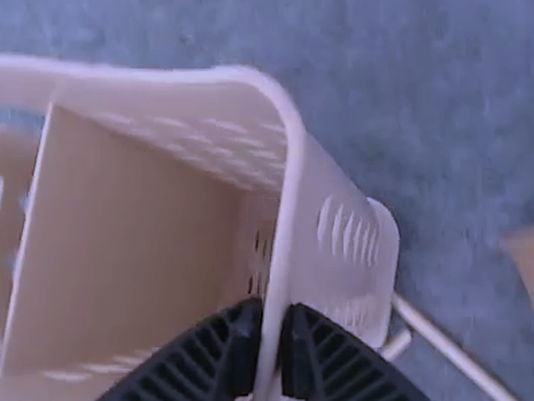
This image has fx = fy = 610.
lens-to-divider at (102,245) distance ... 21.1 centimetres
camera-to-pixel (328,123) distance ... 29.1 centimetres
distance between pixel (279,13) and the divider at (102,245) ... 15.6 centimetres
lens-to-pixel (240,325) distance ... 12.1 centimetres
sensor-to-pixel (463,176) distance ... 27.2 centimetres
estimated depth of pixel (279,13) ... 30.4 centimetres
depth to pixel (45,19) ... 33.9 centimetres
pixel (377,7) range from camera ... 29.1 centimetres
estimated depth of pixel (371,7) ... 29.2 centimetres
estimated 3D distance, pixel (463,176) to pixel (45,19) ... 23.6 centimetres
